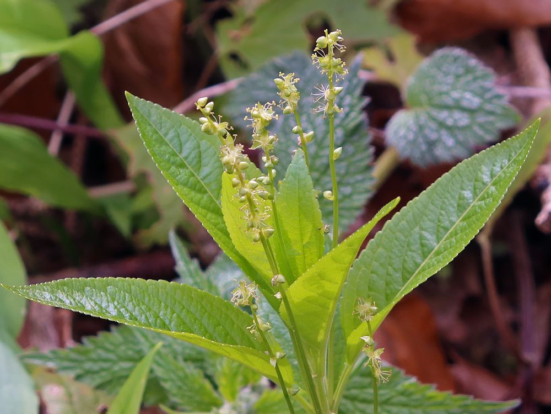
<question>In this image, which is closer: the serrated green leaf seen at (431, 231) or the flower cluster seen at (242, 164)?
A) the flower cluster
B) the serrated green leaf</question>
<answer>A</answer>
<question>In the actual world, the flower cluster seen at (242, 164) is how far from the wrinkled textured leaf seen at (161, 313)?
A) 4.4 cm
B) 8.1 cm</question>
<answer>A</answer>
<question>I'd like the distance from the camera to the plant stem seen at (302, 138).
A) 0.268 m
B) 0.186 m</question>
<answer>B</answer>
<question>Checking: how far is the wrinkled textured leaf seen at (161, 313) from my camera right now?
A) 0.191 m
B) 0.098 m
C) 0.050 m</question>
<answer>A</answer>
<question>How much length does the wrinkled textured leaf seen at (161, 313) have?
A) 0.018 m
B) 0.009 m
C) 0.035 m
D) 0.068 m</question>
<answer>D</answer>
